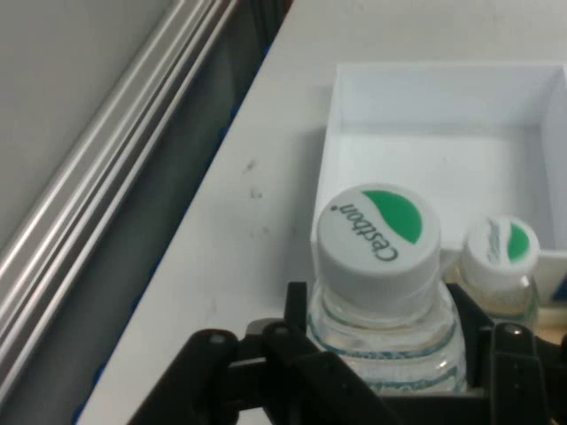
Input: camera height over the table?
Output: It's 40.9 cm up.
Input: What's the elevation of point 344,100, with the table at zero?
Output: Its height is 3.8 cm.
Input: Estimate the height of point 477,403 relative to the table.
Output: It's 29.3 cm up.
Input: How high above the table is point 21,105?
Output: It's 5.3 cm up.
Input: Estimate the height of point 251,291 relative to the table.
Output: Its height is 0.0 cm.
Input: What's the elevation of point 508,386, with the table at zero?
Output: Its height is 29.9 cm.
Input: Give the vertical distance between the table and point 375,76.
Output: It's 6.8 cm up.
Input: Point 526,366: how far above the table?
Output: It's 29.4 cm up.
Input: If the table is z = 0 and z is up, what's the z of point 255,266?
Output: It's 0.0 cm up.
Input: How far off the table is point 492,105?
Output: Its height is 3.1 cm.
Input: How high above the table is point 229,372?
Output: It's 28.6 cm up.
